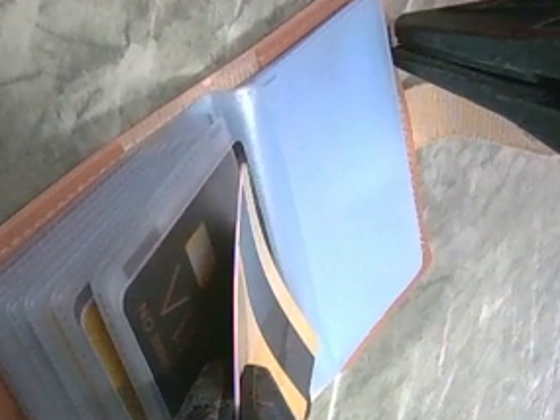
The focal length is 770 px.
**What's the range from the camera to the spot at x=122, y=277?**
13 centimeters

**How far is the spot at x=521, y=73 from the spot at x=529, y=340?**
22 centimeters

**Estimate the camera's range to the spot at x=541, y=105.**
19 centimeters

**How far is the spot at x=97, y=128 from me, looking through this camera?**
15 centimeters

